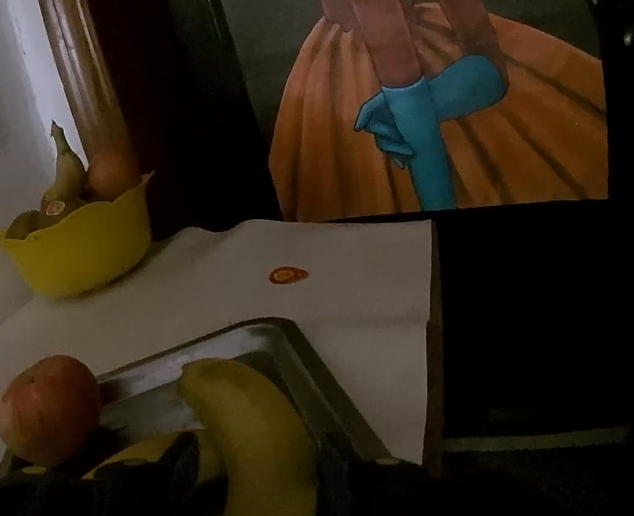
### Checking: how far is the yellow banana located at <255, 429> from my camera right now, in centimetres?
16.0 centimetres

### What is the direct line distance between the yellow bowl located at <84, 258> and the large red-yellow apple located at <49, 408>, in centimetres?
26.9 centimetres

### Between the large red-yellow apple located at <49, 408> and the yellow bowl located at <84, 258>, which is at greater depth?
the yellow bowl

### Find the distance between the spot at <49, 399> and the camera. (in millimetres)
199 millimetres

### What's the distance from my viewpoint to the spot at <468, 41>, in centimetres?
62.4 centimetres

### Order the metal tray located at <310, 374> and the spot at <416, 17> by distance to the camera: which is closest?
the metal tray located at <310, 374>

